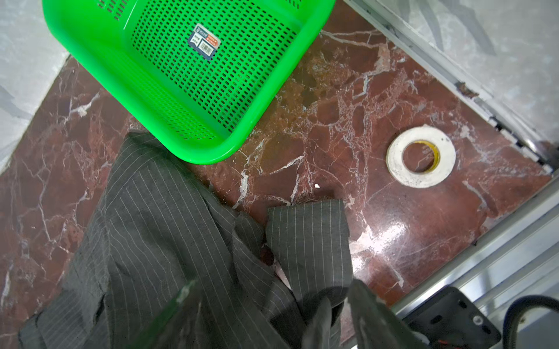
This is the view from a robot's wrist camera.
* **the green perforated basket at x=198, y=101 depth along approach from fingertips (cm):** 28.6
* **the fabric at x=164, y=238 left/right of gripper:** left
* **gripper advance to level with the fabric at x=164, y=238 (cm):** 17.0
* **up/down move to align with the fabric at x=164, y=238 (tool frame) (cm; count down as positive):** 12.8
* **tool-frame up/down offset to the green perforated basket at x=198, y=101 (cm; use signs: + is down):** -4.4
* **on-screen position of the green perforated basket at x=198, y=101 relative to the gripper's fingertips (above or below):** above
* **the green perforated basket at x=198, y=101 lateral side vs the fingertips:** left
